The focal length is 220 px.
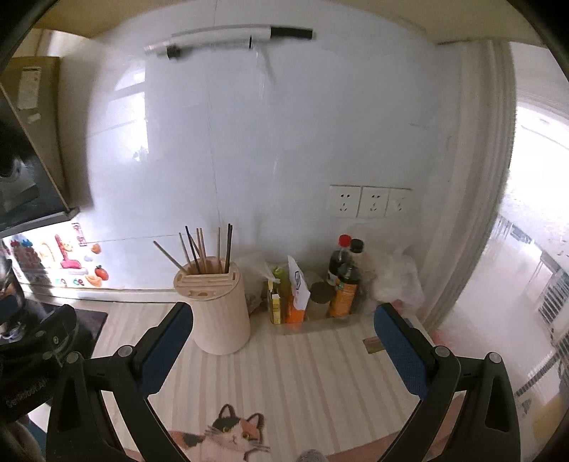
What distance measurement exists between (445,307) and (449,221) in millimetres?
285

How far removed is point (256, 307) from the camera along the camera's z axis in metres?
0.58

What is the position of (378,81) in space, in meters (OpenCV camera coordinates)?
(0.218, -0.366, 0.369)

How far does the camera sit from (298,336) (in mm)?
527

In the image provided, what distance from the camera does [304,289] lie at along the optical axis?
17.77 inches

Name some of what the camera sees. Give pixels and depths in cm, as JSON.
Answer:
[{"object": "condiment bottles", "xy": [343, 281], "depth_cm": 49.0}, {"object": "chopsticks", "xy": [203, 249], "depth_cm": 47.0}]

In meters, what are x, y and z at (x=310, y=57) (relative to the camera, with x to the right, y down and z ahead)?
(0.055, -0.381, 0.330)

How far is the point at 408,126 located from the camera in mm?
433

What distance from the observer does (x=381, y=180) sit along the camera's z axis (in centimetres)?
50.5

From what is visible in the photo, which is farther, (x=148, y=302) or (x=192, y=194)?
(x=148, y=302)

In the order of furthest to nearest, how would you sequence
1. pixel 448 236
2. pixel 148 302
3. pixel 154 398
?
pixel 148 302 → pixel 448 236 → pixel 154 398

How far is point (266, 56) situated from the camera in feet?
1.05

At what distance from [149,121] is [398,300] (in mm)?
726

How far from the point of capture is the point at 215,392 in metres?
0.38

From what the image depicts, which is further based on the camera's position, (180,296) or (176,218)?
(176,218)

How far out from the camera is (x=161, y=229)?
48.4 centimetres

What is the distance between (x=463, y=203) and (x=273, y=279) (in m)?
0.52

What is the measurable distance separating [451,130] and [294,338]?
27.72 inches
